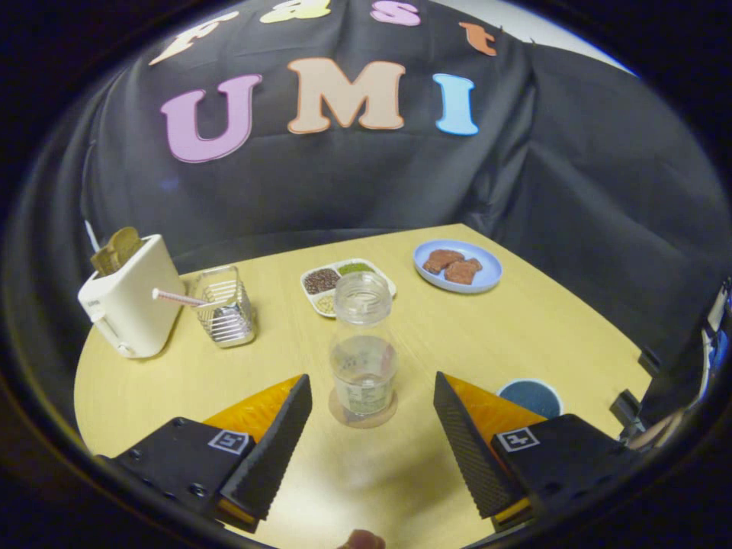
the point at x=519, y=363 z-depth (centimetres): 28
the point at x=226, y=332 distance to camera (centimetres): 30
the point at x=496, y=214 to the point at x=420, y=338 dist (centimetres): 78
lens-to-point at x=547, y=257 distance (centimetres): 85
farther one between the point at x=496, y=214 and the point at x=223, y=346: point at x=496, y=214
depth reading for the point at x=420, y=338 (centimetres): 34
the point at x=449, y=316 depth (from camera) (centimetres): 38
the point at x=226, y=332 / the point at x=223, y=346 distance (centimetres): 3
